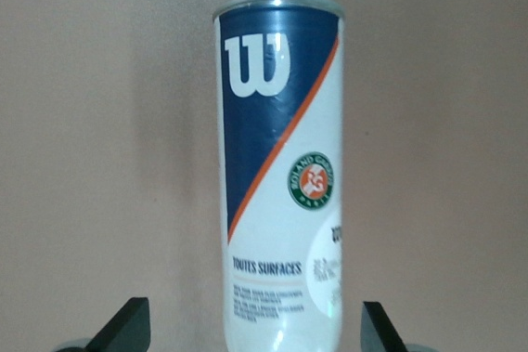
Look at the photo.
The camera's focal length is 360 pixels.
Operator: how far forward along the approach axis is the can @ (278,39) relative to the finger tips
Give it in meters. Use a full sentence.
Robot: Projected onto the approach axis, the distance from the fingertips to the can @ (278,39) comes to 0.023 meters.
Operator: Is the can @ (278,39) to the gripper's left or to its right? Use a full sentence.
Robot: Aligning the TCP with the can @ (278,39) requires a shift to the right.
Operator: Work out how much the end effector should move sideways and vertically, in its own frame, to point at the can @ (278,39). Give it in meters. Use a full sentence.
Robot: To line the gripper up with the can @ (278,39) in its own frame, it should move 0.010 meters right and 0.132 meters up.
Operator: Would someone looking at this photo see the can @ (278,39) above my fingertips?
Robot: Yes.
